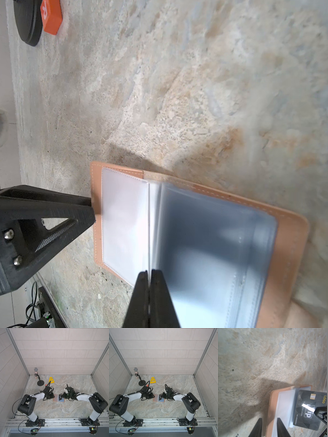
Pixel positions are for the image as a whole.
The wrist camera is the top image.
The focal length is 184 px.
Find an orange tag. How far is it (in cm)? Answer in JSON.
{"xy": [50, 14], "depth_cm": 23.0}
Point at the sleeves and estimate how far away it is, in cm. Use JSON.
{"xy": [209, 232], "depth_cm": 10.6}
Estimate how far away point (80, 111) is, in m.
0.23
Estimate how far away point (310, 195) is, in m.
0.08
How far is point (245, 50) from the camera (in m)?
0.09
